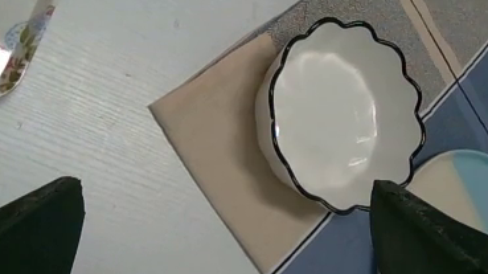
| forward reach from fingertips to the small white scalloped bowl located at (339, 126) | 0.182 metres |
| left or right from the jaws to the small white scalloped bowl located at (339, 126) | right |
